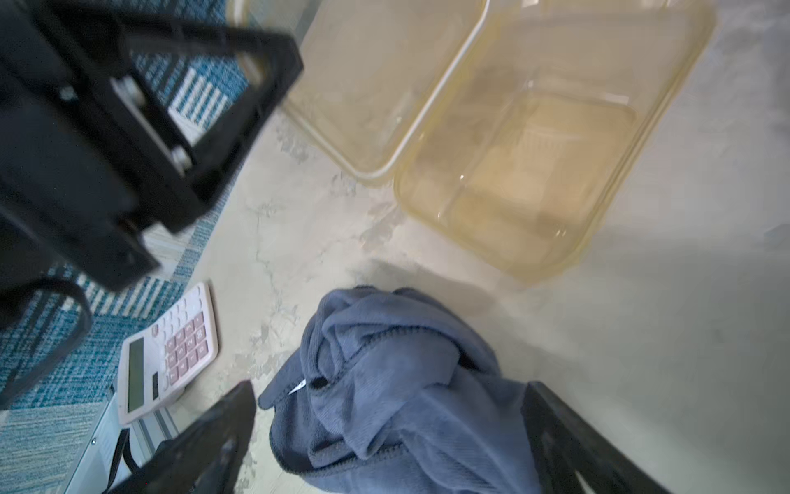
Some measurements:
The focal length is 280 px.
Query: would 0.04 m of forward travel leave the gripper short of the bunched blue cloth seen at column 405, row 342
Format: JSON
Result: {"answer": true}
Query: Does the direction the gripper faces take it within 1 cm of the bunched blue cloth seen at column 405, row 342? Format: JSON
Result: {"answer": false}
